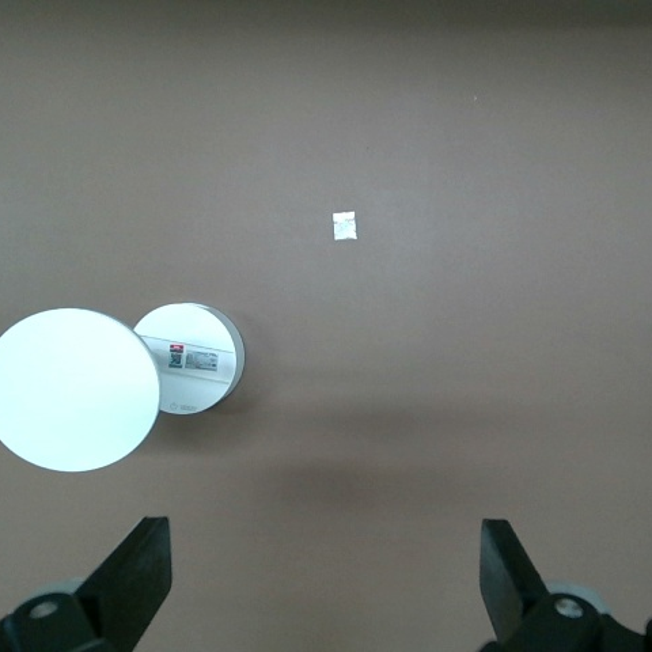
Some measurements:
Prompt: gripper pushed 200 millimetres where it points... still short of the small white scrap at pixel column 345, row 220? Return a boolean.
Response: True

